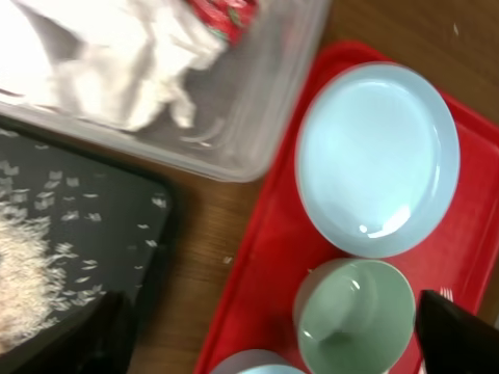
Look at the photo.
Prompt: Estimate the straight-line distance from the gripper tips to the white napkin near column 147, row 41. Answer in centimeters. Answer in JSON.
Response: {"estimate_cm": 22.4}

Prompt: the bowl near column 377, row 151 less than 40 cm from the end effector fingertips
Answer in JSON.
Response: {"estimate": true}

Prompt: What forward distance along the gripper's axis separates the fingertips from the cup near column 355, row 296, in centimeters? Answer in JSON.
Response: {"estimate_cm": 19.3}

